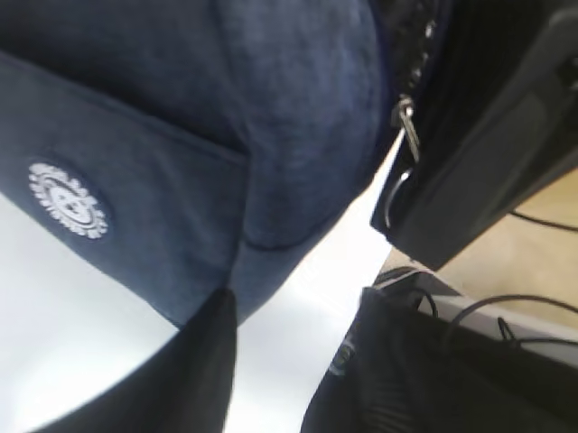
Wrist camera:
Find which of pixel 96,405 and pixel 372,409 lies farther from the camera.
Pixel 372,409, I'd say.
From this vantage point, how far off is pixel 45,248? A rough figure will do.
Depth: 212 millimetres.
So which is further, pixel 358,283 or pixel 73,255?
The more distant is pixel 358,283.
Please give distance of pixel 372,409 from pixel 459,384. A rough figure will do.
Somewhere around 35 millimetres.
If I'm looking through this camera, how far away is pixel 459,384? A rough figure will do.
74 millimetres or so.
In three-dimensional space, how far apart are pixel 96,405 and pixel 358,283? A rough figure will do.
~199 millimetres
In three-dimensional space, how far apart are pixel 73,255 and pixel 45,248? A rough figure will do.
Best guess: 13 millimetres.
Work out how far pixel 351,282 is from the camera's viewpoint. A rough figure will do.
The depth is 253 millimetres.
